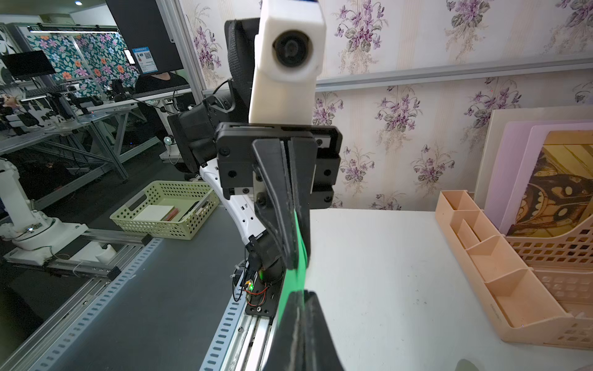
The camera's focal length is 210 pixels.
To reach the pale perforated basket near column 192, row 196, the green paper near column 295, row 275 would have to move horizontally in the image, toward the left.
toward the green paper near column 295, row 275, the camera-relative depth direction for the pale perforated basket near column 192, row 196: closer
